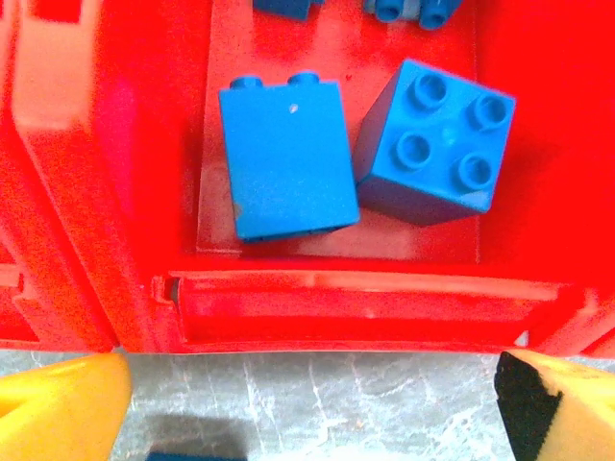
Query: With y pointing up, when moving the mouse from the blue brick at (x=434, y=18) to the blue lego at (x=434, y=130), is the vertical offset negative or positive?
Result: negative
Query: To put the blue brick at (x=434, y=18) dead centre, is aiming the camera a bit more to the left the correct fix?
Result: no
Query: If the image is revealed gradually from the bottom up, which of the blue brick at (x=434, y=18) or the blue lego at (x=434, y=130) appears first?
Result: the blue lego
